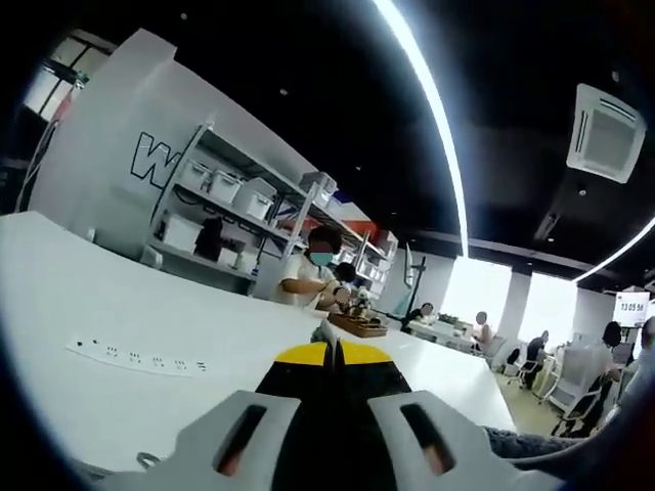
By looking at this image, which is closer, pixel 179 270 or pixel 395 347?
pixel 395 347

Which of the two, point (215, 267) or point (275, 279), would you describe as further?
point (215, 267)

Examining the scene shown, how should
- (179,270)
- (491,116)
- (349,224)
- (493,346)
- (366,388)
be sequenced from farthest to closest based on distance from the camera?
(349,224), (493,346), (179,270), (491,116), (366,388)

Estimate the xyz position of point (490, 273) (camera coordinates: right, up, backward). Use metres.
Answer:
(4.265, -0.767, -4.586)

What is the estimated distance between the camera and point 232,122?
2225 millimetres

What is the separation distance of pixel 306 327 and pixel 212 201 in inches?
57.84

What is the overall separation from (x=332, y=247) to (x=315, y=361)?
1.457m

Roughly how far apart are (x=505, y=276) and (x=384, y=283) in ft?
11.274

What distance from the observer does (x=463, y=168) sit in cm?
251.4

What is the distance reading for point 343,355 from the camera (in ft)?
0.288

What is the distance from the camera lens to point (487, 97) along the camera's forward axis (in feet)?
4.265

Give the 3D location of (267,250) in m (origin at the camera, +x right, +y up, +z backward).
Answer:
(-0.886, -0.072, -2.940)

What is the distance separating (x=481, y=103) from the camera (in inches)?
55.85

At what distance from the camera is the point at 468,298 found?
185.69 inches

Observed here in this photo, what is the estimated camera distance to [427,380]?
0.590 metres

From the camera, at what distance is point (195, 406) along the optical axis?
182 millimetres

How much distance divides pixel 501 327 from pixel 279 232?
559.6 centimetres
